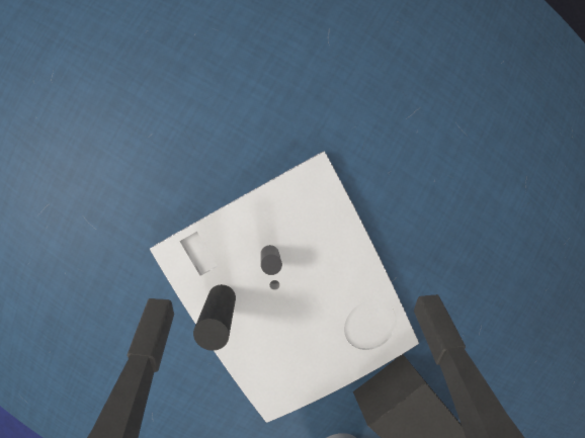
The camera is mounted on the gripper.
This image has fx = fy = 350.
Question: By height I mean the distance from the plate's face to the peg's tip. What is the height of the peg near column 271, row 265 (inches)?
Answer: 1.3

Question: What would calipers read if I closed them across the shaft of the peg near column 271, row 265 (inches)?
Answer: 0.6

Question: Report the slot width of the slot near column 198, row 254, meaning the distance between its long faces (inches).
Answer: 0.6

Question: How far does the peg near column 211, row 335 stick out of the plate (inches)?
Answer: 2.7

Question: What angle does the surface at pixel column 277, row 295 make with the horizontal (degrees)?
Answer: 0

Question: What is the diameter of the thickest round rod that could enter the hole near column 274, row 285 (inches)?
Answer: 0.3

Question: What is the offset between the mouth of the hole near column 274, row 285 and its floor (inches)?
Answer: 0.6

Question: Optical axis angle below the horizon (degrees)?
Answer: 81

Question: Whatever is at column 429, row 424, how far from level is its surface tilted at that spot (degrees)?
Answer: 0

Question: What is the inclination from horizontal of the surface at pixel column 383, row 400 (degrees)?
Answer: 90

